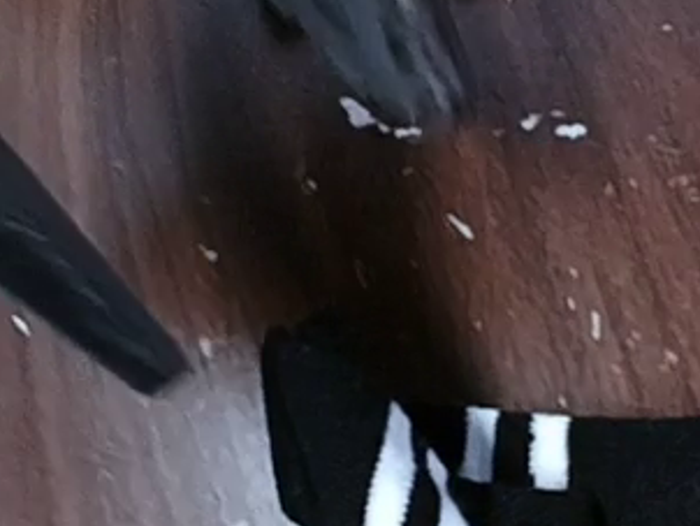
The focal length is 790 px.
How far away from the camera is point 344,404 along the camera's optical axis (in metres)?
0.099

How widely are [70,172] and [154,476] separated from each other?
0.226ft

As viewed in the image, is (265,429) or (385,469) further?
(265,429)

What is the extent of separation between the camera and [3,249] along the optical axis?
72 millimetres

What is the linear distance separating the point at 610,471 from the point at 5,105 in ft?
0.519

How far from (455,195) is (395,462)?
0.162ft

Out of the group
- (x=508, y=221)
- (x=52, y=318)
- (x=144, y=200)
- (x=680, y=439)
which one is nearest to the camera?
(x=52, y=318)

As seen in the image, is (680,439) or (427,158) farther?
(427,158)

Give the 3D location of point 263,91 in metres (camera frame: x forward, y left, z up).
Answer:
(0.147, 0.017, 0.032)

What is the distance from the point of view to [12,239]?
7.2 cm

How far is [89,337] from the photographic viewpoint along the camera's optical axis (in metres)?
0.078

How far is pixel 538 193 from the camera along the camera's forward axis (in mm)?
119

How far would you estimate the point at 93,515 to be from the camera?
0.129 meters

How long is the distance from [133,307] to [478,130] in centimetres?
6.9

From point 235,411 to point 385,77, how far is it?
5.8 cm

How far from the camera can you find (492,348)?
4.45 inches

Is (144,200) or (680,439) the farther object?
(144,200)

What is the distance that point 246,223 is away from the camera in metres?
0.137

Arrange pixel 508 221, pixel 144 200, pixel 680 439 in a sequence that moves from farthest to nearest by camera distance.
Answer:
pixel 144 200 > pixel 508 221 > pixel 680 439

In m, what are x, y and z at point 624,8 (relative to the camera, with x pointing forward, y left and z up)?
(0.127, -0.046, 0.045)

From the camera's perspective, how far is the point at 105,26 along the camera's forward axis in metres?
0.174

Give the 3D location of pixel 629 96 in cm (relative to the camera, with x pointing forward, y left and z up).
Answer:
(12.0, -4.4, 2.8)

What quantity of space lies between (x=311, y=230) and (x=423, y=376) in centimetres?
3.2
